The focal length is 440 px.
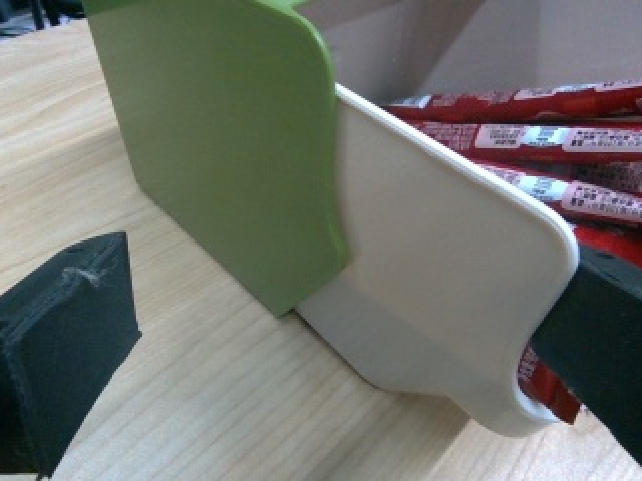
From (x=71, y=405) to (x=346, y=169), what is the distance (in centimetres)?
7.9

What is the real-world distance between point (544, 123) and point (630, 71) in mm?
33

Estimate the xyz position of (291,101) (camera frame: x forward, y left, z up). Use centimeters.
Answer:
(11.1, 0.8, 3.6)

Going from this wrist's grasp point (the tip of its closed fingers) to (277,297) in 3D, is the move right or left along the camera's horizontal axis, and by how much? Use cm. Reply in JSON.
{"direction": "left", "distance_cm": 1.9}

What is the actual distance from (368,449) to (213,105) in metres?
0.13

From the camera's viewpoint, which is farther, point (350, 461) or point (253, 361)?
point (253, 361)

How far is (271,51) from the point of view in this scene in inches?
4.21

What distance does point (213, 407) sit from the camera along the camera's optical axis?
6.44 inches

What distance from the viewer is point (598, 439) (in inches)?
6.68

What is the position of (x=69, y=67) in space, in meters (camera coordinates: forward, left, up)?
(0.327, 0.198, 0.137)

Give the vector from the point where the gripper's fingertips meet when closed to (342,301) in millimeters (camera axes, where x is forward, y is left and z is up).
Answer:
(38, -6, -14)

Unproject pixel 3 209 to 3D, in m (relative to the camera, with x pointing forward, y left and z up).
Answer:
(0.222, 0.172, 0.017)

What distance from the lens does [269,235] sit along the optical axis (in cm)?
15.6

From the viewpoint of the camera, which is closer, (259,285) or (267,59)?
(267,59)

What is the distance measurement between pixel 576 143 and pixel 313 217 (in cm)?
10.3

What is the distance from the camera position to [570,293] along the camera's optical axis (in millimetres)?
79

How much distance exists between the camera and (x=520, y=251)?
8.1 centimetres

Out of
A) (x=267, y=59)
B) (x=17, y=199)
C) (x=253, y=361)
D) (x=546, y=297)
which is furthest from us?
(x=17, y=199)

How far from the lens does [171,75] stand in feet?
0.49

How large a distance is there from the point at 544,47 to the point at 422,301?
142 mm

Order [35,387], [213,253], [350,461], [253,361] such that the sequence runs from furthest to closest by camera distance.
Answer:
[213,253] > [253,361] > [350,461] > [35,387]

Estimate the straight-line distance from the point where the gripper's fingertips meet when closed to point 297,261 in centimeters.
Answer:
3.8

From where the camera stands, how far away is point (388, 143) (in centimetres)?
8.9

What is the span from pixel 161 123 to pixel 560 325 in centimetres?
15.6

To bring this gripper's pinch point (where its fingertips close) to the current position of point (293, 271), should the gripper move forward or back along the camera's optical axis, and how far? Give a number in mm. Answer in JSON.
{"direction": "forward", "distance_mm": 42}

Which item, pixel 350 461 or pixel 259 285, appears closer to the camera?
pixel 350 461

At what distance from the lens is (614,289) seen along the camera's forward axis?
0.07 metres
